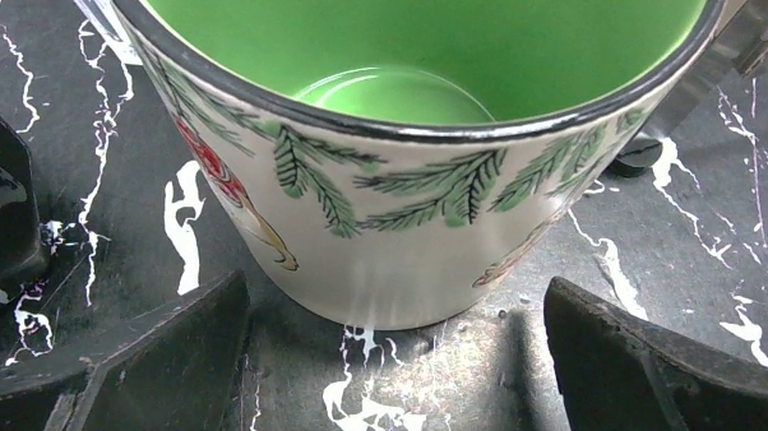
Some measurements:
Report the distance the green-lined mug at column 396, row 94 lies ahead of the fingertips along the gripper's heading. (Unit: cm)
6.4 cm

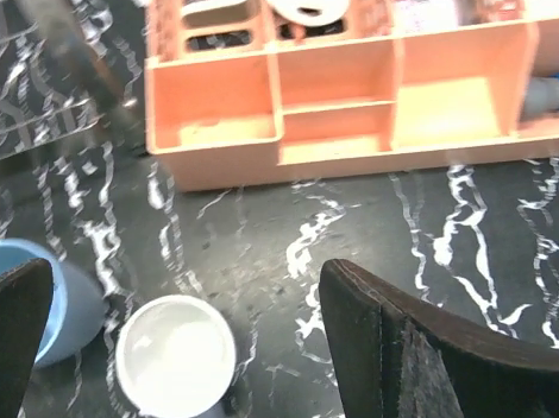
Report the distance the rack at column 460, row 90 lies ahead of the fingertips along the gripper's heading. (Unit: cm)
20.4 cm

